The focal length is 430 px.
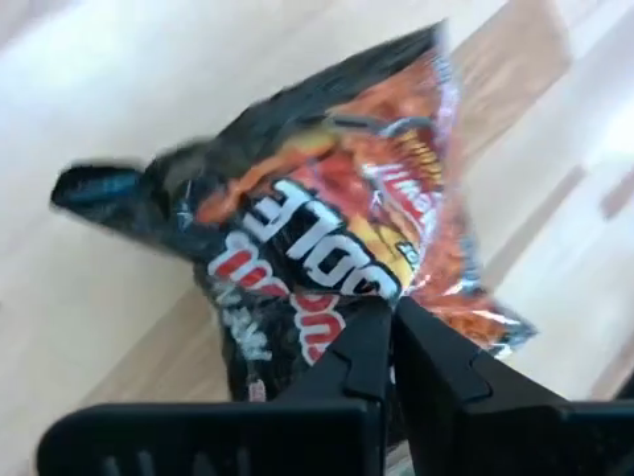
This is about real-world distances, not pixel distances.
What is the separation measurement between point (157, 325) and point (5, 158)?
6.6 centimetres

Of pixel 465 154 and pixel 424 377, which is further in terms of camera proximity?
pixel 465 154

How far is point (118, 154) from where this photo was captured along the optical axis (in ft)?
0.450

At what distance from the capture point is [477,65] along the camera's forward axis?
0.185 meters

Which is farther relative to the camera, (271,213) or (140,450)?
(271,213)

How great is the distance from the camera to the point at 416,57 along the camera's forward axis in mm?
125

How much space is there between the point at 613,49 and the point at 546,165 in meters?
0.078

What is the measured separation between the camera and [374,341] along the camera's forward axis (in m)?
0.078

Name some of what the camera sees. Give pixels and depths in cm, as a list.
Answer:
- dark maroon-and-black Maruchan noodle packet (318, 238): 10.2 cm

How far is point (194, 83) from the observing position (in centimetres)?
14.3

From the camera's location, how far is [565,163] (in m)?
0.216

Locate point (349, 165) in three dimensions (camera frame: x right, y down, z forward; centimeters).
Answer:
(0.8, -1.8, 10.9)

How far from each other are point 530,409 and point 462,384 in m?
0.024

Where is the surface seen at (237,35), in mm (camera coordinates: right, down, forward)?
(-26, -68, 145)

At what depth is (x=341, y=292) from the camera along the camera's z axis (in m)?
0.102

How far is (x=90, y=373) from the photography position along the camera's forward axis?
5.65 inches

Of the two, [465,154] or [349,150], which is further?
[465,154]

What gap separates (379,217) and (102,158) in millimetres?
89
